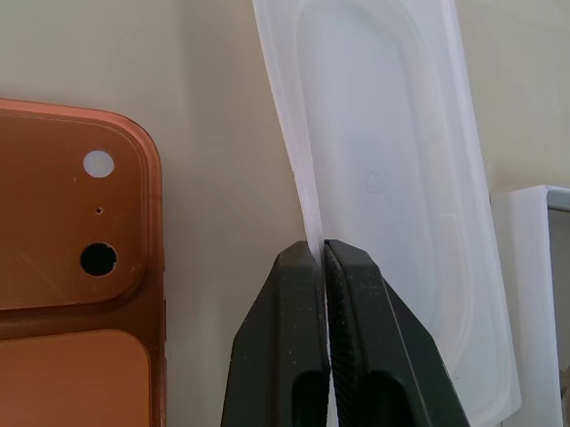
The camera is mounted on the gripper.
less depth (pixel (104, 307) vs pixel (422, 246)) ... pixel (104, 307)
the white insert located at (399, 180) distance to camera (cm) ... 14
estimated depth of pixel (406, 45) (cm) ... 15
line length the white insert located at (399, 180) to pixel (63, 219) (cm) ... 10
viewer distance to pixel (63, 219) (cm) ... 8
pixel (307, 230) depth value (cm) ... 11
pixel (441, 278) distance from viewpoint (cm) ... 14
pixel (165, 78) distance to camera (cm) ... 11
